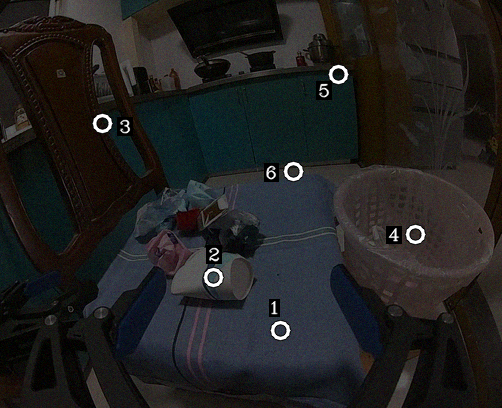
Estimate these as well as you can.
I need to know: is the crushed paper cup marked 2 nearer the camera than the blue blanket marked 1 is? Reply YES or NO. NO.
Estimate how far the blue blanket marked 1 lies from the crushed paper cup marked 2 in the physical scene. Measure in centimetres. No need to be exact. 9
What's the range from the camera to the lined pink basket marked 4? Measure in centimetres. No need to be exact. 35
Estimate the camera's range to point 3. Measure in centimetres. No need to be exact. 35
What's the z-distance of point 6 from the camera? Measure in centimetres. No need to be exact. 161
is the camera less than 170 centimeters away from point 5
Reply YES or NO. YES.
